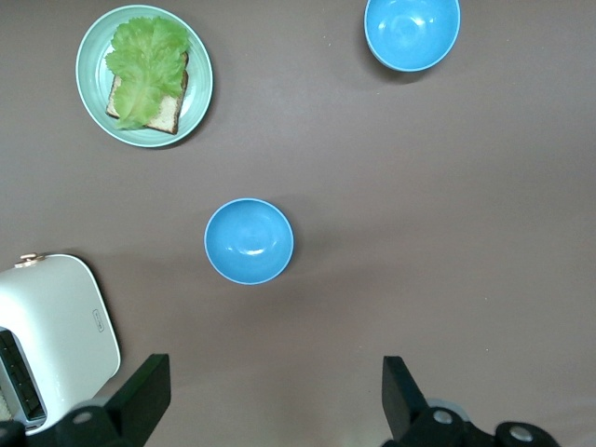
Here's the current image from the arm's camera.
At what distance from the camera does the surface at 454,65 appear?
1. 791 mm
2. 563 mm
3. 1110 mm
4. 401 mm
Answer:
2
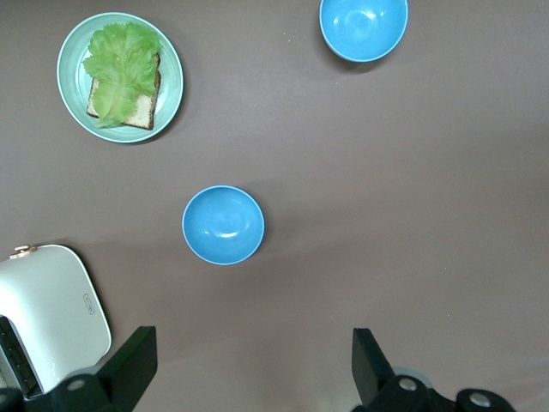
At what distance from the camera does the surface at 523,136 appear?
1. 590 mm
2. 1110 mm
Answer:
1
